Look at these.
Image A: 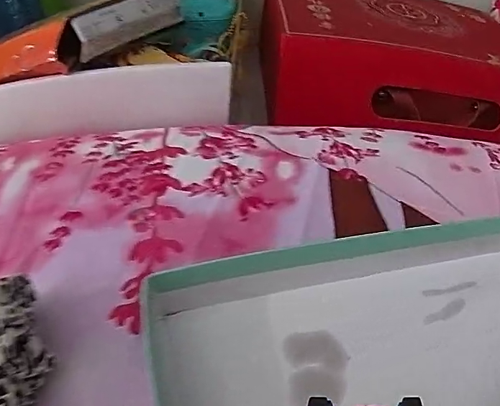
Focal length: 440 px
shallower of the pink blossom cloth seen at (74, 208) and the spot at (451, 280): The spot at (451, 280).
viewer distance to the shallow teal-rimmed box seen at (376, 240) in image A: 9 in.
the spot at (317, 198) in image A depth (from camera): 11 in.
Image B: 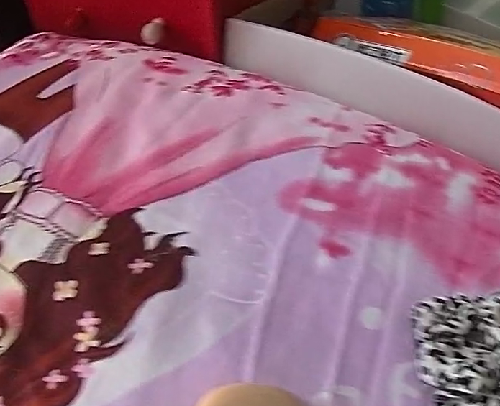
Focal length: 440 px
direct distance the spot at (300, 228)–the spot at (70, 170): 6 in.
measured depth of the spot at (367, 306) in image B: 9 in.
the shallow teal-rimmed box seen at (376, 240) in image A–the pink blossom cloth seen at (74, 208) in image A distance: 7 in.
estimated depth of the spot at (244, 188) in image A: 11 in.
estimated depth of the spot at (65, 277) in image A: 9 in.
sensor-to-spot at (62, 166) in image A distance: 12 in.
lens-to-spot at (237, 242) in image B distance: 10 in.
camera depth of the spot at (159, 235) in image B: 10 in.
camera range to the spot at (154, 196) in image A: 11 in.
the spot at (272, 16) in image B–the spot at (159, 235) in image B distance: 13 in.
